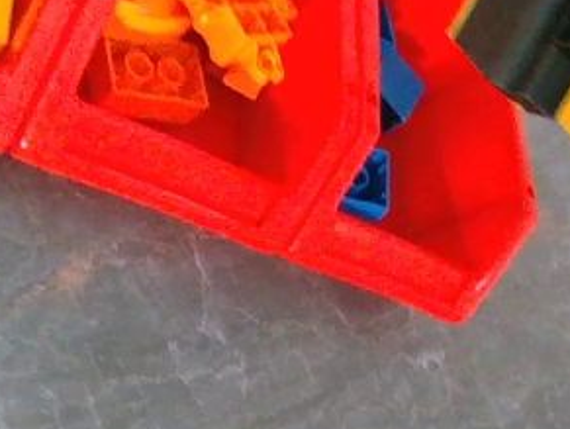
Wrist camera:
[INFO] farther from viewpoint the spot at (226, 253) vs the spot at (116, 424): The spot at (226, 253)
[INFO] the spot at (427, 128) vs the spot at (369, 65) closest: The spot at (369, 65)
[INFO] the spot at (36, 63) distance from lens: 261 mm
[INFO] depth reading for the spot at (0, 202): 294 mm
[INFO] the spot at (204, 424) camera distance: 314 mm
